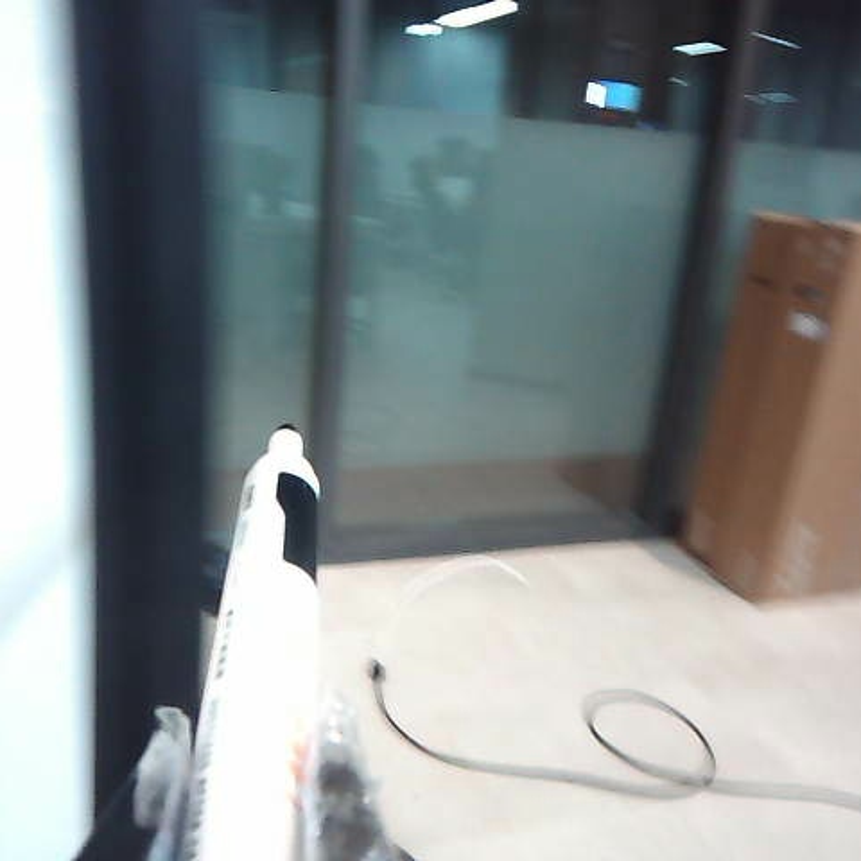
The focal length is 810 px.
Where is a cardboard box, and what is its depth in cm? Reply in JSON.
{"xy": [802, 515], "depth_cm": 218.6}
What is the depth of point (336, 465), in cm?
210.4
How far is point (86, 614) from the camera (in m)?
0.24
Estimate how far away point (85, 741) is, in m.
0.26
